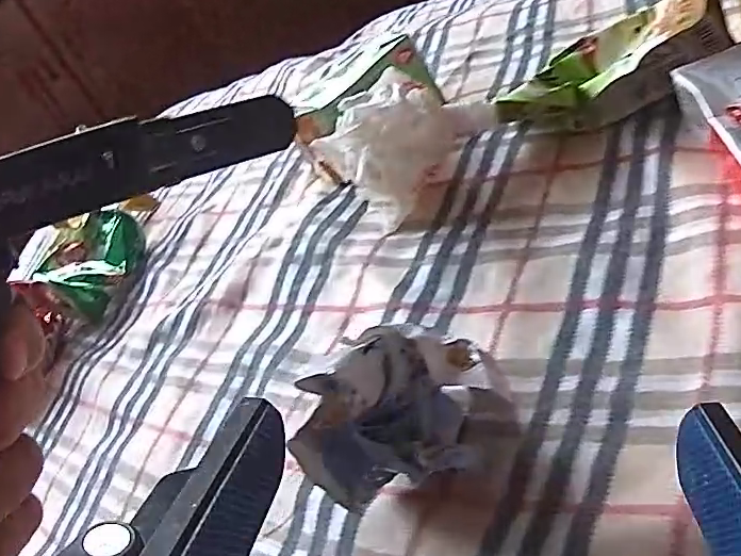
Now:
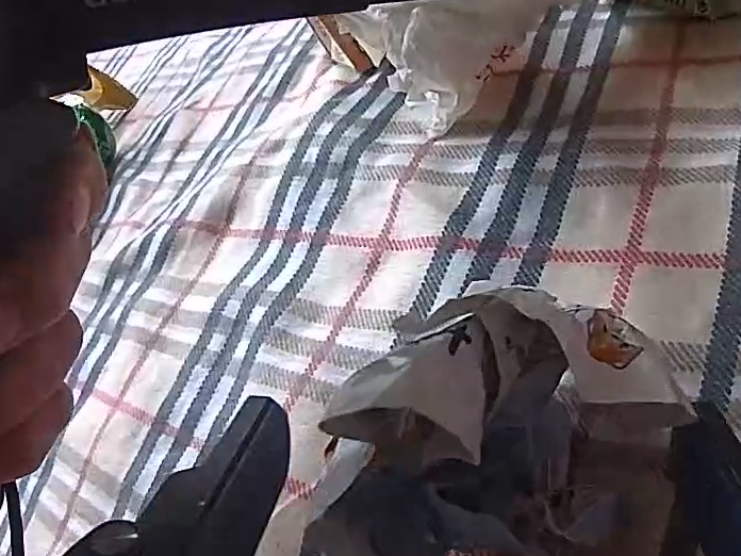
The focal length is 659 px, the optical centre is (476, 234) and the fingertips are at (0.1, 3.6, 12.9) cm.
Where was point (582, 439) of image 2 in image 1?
[469, 419]
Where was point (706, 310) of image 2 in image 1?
[550, 338]
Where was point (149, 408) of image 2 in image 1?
[188, 430]
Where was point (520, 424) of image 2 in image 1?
[415, 404]
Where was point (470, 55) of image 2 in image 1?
[405, 174]
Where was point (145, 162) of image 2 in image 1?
[172, 255]
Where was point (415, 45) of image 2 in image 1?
[365, 169]
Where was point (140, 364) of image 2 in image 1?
[179, 402]
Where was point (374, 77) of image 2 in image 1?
[346, 189]
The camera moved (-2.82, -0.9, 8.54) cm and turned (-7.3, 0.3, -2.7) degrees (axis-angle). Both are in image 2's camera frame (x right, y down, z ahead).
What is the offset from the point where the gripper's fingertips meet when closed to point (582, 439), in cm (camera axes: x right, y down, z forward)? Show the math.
In image 1: (469, 419)
Lens distortion: small
Corrected for the turn = (469, 419) rotated by (7.3, -0.3, 2.7) degrees = (459, 331)
Disparity in x = 459 - 582 = -123 px
Pixels from centre = 459 - 476 = -17 px
Depth = (focal length × move right - pixels from centre × move ahead) / disparity = (659 × (-2.82) - (-17) × 8.54) / (-123) = (-1858.38 - (-145.18)) / (-123) = -1713.2 / (-123) = 13.9 cm
Right of the camera ≈ 2.4 cm
Down from the camera ≈ 4.5 cm
Offset = (right, down, depth) - fingertips = (2.4, 4.5, 13.9) - (0.1, 3.6, 12.9) = (2.3, 0.9, 1.0) cm
Would the fingertips close on that exact spot? maybe
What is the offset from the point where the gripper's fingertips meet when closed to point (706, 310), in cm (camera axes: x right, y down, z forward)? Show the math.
In image 1: (550, 338)
Lens distortion: small
Corrected for the turn = (550, 338) rotated by (7.3, -0.3, 2.7) degrees = (543, 256)
Disparity in x = 543 - 706 = -163 px
Pixels from centre = 543 - 476 = 67 px
Depth = (focal length × move right - pixels from centre × move ahead) / disparity = (659 × (-2.82) - 67 × 8.54) / (-163) = (-1858.38 - 572.18) / (-163) = -2430.56 / (-163) = 14.9 cm
Right of the camera ≈ 5.5 cm
Down from the camera ≈ 1.8 cm
Offset = (right, down, depth) - fingertips = (5.5, 1.8, 14.9) - (0.1, 3.6, 12.9) = (5.4, -1.8, 2.0) cm
Would the fingertips close on that exact spot? no
